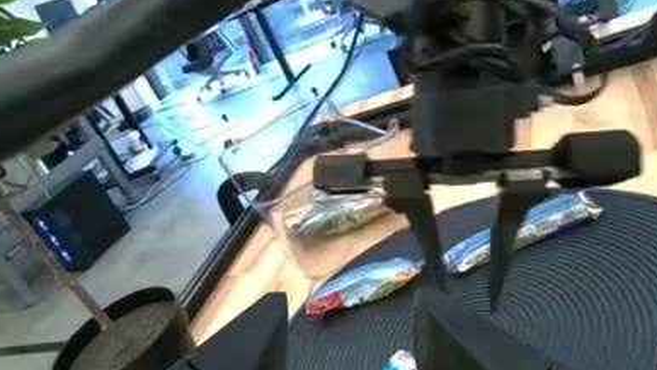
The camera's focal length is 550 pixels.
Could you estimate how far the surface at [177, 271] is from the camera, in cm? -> Depth: 277.0 cm.
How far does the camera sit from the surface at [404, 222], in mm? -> 595 mm.
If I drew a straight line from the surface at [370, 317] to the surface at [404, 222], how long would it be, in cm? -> approx 14.5 cm
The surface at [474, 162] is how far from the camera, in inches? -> 12.7 in from the camera.
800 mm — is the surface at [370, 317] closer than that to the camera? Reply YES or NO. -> YES
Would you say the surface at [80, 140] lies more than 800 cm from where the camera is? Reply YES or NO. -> NO
